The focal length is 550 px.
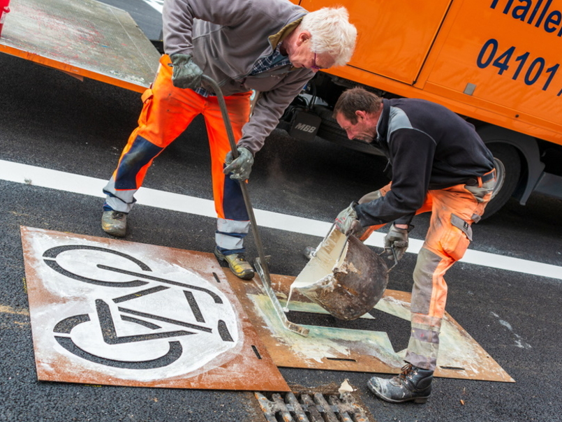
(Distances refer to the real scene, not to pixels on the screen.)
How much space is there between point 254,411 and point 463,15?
12.0 feet

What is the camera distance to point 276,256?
4.02 meters

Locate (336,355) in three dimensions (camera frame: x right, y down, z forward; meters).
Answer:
(0.32, 0.82, 3.16)

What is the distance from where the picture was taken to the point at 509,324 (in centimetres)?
419

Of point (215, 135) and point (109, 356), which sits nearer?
point (109, 356)

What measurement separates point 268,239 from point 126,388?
1995mm

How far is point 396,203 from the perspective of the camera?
298 cm

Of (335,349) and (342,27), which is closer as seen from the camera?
(342,27)

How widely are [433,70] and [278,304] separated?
8.68ft

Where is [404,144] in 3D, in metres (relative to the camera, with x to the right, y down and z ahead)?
(0.64, -0.34, 2.86)

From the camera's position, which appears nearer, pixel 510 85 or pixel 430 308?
pixel 430 308

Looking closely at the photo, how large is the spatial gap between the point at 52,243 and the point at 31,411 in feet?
3.82

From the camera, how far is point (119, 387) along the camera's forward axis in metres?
2.34

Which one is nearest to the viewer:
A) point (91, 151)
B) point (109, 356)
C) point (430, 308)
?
point (109, 356)

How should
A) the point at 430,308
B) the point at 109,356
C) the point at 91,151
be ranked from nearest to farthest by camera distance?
the point at 109,356, the point at 430,308, the point at 91,151

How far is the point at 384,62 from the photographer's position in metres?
4.64

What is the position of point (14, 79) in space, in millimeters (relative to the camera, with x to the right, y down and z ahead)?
(-2499, -1226, 5060)

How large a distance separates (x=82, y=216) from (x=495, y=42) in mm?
3683

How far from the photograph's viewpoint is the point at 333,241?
11.1 feet

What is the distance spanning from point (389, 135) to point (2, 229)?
2157 millimetres

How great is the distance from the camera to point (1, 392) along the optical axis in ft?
6.83

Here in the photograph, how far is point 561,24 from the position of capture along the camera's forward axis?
4.86m

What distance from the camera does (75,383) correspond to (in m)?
2.26
